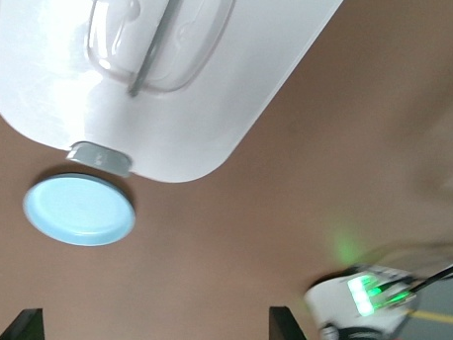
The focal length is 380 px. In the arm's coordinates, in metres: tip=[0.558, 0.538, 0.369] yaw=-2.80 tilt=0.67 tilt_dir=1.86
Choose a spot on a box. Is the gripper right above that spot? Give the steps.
Box: at (160, 37)
Where the gripper would land: (175, 63)
Offset right in the image ≈ -0.011 m
Offset up in the image ≈ 0.023 m
Image right, in the arm's axes = (cos(yaw), sin(yaw)) = (cos(-2.80), sin(-2.80)) = (-0.942, -0.335)
Image up, in the arm's axes = (-sin(yaw), cos(yaw)) = (0.335, -0.942)
Move = offset right × image right + offset up × image up = -0.011 × (-0.942, -0.335) + 0.023 × (0.335, -0.942) = (0.018, -0.018) m
Target = tip + move = (0.558, 0.538) + (0.018, -0.018) = (0.576, 0.520) m
Distance to move = √(0.018² + (-0.018)²) = 0.025 m
Lined up (within 0.02 m)? 0.025 ≥ 0.02, so no
